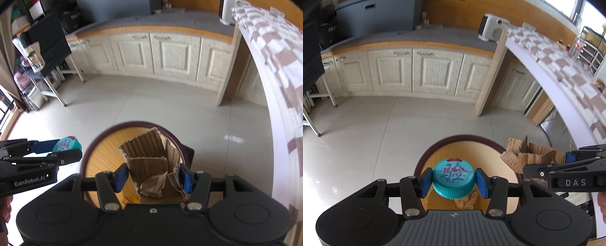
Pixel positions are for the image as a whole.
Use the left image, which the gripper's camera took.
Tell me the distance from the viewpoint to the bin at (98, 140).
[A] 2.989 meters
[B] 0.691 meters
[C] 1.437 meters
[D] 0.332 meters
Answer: D
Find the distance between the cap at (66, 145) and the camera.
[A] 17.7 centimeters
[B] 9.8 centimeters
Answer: A
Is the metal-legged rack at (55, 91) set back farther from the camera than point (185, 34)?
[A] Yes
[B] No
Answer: A
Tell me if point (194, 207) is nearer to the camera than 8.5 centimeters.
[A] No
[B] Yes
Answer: B
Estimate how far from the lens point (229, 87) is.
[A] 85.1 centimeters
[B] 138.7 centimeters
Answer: A
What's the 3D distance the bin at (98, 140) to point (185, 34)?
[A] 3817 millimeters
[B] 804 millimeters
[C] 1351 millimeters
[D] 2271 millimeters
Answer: B
